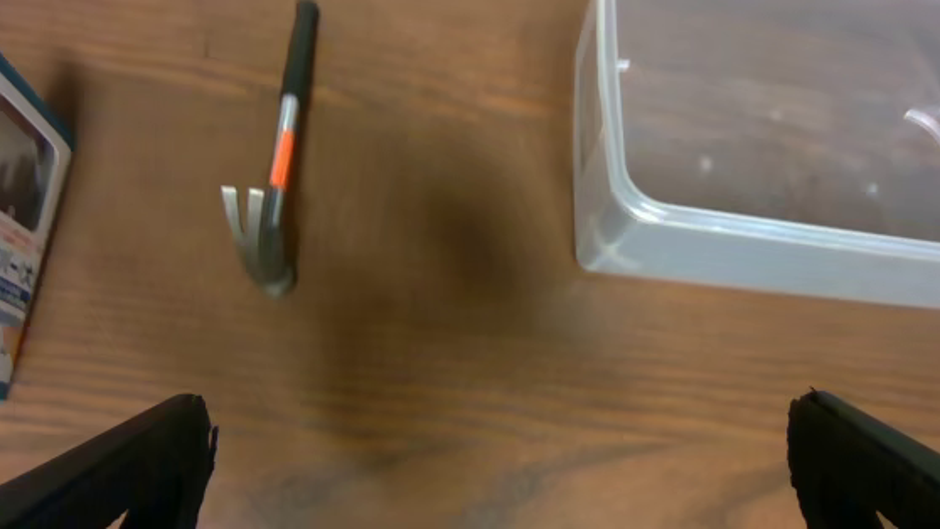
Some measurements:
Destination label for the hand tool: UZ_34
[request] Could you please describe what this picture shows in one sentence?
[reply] A wooden surface is seen from above with a small claw-like hand tool, a clear plastic container and part of a printed box on it, while two black gripper fingers show at the bottom corners.
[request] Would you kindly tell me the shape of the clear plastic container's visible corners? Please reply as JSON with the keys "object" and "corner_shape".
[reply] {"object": "clear plastic container", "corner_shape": "rounded"}
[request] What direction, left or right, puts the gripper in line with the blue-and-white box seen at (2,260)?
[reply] The blue-and-white box seen at (2,260) lies to the gripper's left.
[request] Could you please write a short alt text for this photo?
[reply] A small pronged hand tool and a clear plastic container on a wooden table, viewed between black gripper fingers.
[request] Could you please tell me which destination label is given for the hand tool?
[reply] It is UZ_34.
